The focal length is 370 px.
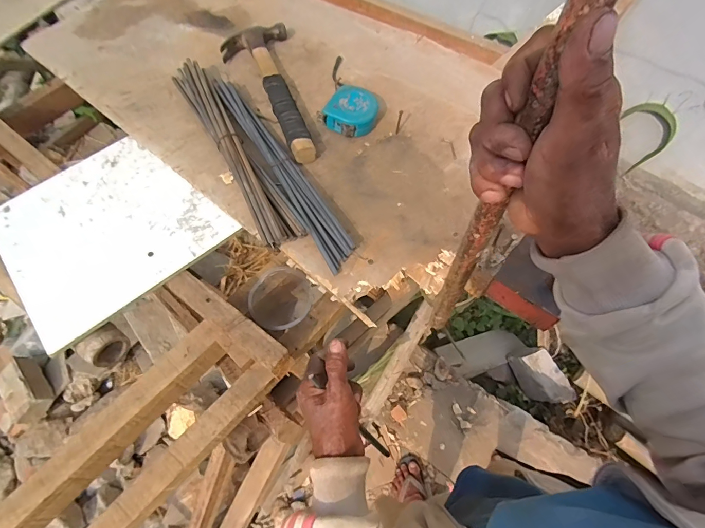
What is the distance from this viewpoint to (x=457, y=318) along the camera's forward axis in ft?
5.744

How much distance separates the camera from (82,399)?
1339 millimetres

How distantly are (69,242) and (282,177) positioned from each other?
321mm

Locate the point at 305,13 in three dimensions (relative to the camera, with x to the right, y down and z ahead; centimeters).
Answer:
(-9.8, -52.3, 77.9)

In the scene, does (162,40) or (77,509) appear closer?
(162,40)

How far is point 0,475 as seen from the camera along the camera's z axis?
4.150 ft

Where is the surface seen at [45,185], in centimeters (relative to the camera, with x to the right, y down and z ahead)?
(-48.8, -12.4, 59.3)

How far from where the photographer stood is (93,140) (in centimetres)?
216.0

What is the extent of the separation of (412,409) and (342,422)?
1.044 m

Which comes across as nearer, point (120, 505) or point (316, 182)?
point (120, 505)

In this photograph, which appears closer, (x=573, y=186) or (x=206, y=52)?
(x=573, y=186)

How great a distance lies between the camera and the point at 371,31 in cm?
72.9

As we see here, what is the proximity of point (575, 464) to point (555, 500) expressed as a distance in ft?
3.916

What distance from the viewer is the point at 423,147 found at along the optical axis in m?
0.577

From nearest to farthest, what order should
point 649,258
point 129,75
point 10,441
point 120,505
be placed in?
1. point 649,258
2. point 120,505
3. point 129,75
4. point 10,441

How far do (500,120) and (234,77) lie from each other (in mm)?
603

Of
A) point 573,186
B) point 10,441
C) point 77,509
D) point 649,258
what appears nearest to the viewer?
point 573,186

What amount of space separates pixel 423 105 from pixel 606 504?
1.871 feet

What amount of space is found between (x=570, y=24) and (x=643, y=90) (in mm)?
1170

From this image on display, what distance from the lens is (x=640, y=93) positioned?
1044 millimetres

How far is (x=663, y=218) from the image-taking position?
1.214 m

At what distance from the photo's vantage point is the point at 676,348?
0.837 ft

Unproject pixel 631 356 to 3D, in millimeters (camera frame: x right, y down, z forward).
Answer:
(205, 68, 274)
